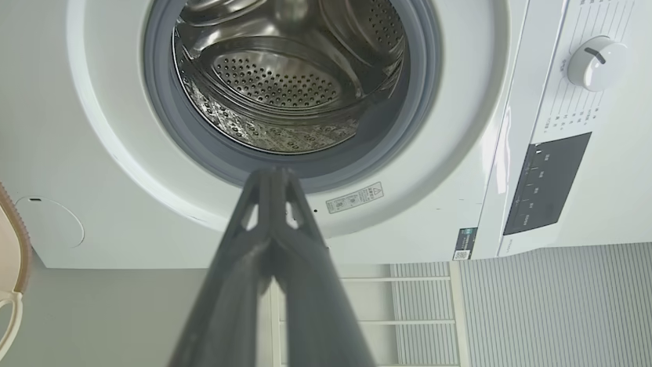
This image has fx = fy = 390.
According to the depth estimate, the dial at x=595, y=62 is 0.427 m from the camera.
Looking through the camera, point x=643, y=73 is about 0.480 m away.
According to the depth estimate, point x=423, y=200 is 0.544 m from the camera.
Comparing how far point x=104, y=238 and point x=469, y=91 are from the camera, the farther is point x=104, y=238.
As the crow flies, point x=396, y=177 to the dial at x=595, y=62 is 0.253 m.
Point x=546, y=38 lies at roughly 0.423 m from the camera.
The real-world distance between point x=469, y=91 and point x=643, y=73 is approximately 0.210 m.
